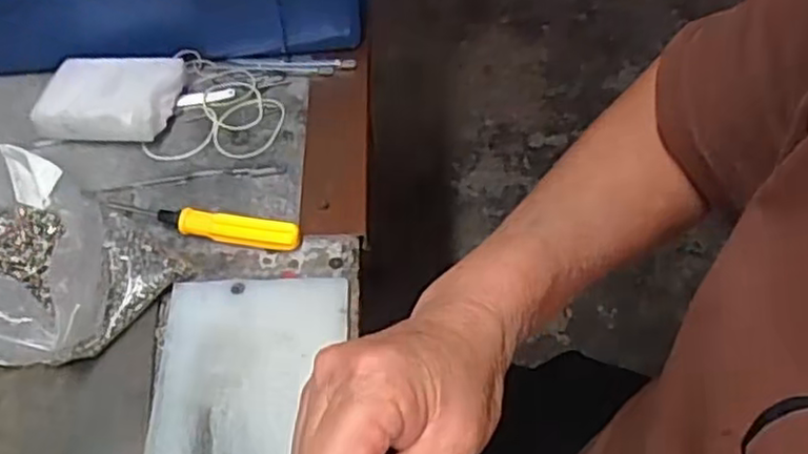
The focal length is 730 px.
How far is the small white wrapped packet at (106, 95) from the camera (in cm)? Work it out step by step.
Opposite edges: (36, 101), (176, 101)
True size across the view ~ 9.1 cm
Size in the image = 176 - 36 = 140 px
Depth = focal length * true size / size in the image = 730 * 9.1 / 140 = 47.5 cm
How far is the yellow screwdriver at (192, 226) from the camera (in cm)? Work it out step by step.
Opposite edges: (108, 206), (300, 234)
True size across the view ~ 11.1 cm
Size in the image = sqrt((300 - 108)**2 + (234 - 206)**2) = 194 px
Depth = focal length * true size / size in the image = 730 * 11.1 / 194 = 41.8 cm
